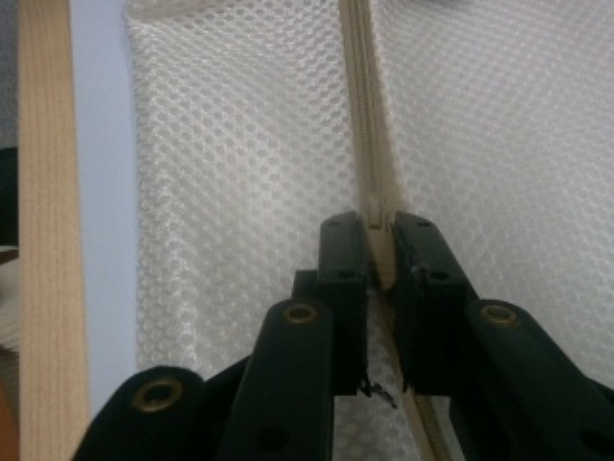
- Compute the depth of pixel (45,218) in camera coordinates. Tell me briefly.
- In this image, the depth of pixel (45,218) is roughly 144 millimetres.
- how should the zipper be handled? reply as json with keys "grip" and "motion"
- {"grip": "pinch the pull tab firmly between both fingers", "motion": "pull slowly along the line of the zipper and keep the mesh from snagging"}
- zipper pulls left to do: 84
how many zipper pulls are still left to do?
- there are 84 zipper pulls left to do.
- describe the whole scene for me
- white mesh fabric with a beige zipper running through it is laid out flat. two black gripper fingers reach in from the bottom, on either side of the zipper. along the left there's a pale blue strip and a light wooden edge.
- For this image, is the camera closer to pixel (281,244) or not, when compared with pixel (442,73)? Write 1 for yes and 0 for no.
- 1
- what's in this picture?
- a black two-fingered gripper is over a beige zipper on some white mesh fabric.
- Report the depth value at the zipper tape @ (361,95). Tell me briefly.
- From the lens, the zipper tape @ (361,95) is about 128 millimetres away.
